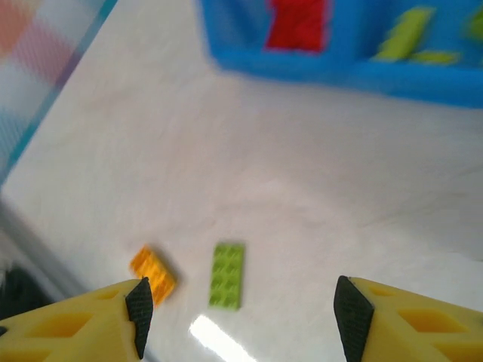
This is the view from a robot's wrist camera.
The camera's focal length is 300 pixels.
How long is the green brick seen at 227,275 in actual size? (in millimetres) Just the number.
65
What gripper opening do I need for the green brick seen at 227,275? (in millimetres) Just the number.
34
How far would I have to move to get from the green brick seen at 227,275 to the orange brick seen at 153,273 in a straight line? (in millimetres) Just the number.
85
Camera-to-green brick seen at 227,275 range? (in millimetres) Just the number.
299
